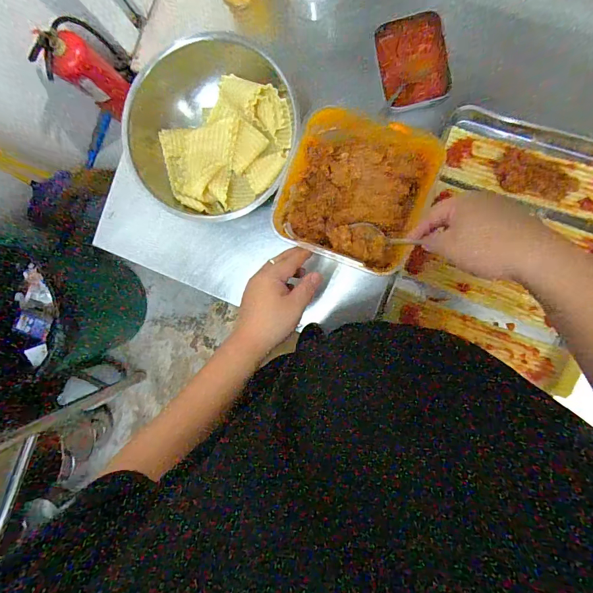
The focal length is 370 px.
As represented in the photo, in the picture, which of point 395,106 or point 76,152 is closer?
point 395,106

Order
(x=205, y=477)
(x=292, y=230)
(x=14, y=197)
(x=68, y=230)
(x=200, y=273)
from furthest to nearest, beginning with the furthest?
(x=68, y=230), (x=14, y=197), (x=200, y=273), (x=292, y=230), (x=205, y=477)

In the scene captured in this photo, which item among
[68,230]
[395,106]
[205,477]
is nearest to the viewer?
[205,477]

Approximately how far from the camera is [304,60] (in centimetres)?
66.5

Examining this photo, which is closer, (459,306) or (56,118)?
(459,306)

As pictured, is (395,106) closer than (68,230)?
Yes

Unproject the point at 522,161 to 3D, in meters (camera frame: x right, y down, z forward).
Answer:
(0.339, -0.202, 0.553)

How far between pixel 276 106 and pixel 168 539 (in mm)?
564

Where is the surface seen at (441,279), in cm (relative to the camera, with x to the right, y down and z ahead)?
(23.7, -2.9, 60.5)

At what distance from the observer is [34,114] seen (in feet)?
3.486

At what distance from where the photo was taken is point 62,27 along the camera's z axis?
3.158 ft

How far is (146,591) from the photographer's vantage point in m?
0.284

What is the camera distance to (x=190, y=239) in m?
0.665

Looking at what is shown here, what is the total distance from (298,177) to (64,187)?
3.446 feet

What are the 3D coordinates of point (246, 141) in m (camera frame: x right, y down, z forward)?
(-0.082, -0.252, 0.599)

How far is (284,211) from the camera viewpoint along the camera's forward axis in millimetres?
492

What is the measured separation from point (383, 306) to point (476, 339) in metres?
0.161

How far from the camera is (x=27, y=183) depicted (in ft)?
3.599

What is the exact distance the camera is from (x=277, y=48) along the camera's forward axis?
653 millimetres

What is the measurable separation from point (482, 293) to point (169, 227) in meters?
0.548

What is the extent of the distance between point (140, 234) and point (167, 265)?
74 mm

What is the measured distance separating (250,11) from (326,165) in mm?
340

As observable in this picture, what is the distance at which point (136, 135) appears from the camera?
3.314 feet
